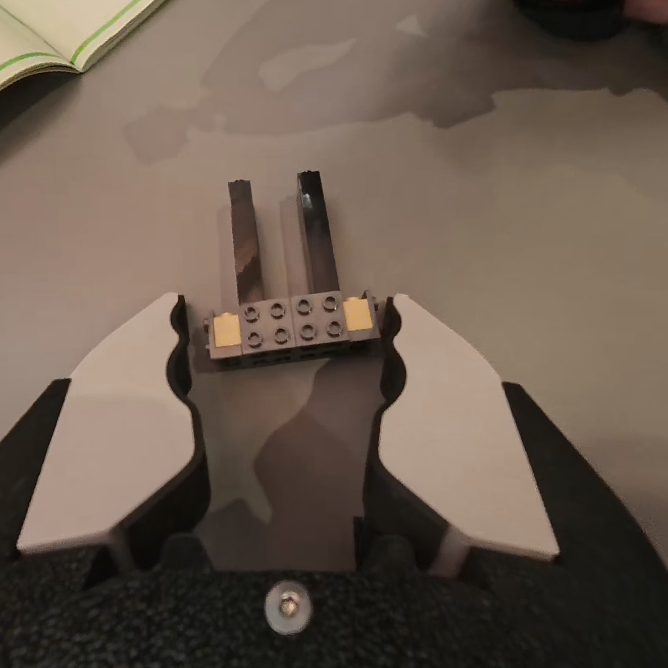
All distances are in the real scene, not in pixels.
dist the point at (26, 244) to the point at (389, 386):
140 millimetres
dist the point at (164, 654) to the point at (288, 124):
166 millimetres
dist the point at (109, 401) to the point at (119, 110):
134 millimetres
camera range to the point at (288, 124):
160 millimetres
